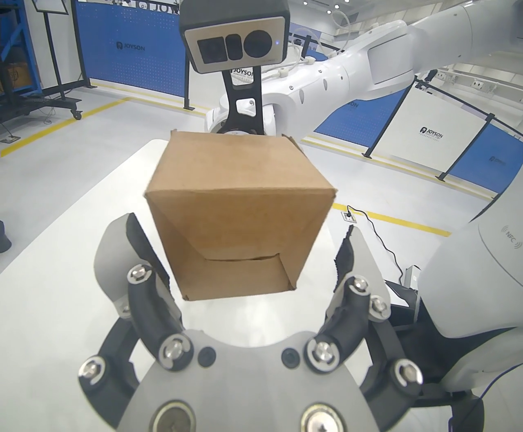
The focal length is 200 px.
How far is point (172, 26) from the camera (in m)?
2.208
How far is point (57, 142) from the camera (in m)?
1.588
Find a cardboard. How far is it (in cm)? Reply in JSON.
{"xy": [240, 209], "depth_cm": 8.8}
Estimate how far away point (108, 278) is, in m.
0.081
